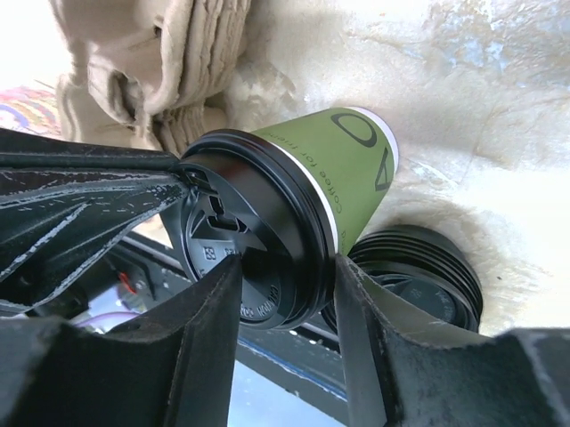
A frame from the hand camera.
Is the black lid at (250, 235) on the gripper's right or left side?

left

